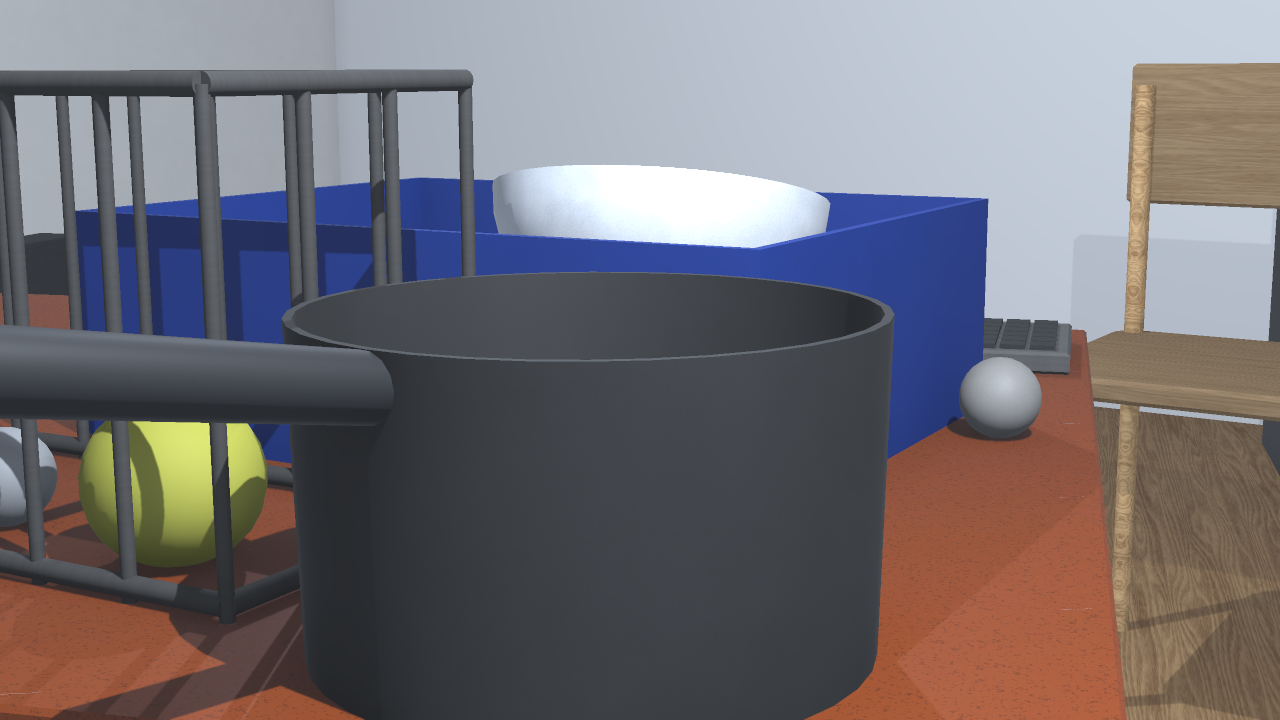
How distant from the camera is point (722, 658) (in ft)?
1.56

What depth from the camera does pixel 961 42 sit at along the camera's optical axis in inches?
165.78

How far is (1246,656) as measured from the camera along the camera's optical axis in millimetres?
2398

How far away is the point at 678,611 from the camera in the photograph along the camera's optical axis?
467 millimetres

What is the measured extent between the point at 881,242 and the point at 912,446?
0.395 ft

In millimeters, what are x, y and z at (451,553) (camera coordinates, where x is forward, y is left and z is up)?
(467, 53, -55)

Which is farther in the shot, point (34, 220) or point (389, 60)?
point (389, 60)

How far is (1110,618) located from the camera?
1.926 ft

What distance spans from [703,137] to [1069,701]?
422.8 centimetres

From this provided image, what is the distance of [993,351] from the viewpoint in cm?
105.8

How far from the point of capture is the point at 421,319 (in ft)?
2.03

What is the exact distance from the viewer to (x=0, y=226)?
831 millimetres

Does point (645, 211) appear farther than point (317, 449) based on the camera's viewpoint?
Yes

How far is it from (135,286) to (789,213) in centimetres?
34.0

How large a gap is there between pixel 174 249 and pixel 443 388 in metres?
0.43

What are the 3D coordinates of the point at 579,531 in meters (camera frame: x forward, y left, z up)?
(0.458, 0.017, -0.048)

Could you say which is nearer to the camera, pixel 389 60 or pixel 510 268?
pixel 510 268
